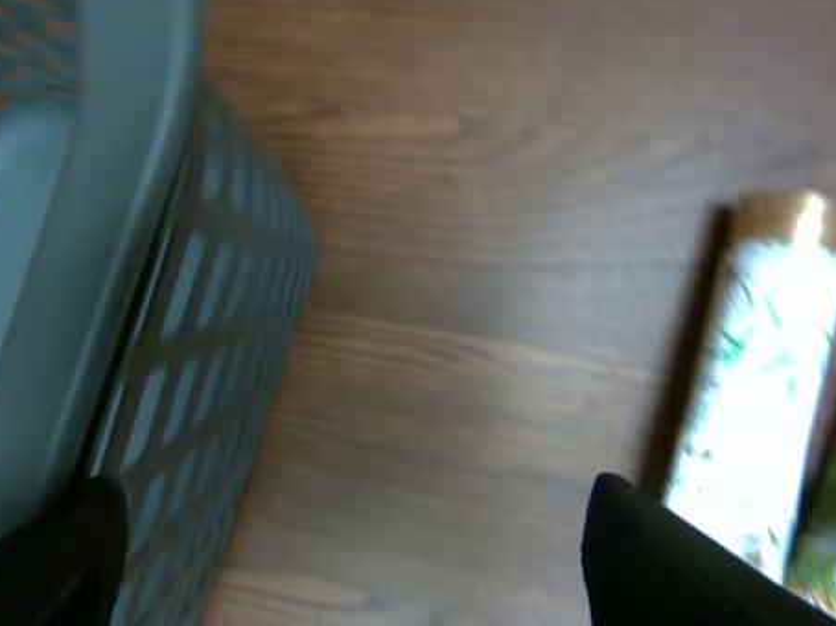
the pantene tube at x=735, y=477 side-to-side offset relative to the gripper: 184 mm right.
approach-axis distance from the jaw tips to the gold cap at x=796, y=218: 192 mm.
the gold cap at x=796, y=218 lateral offset from jaws: 210 mm right.
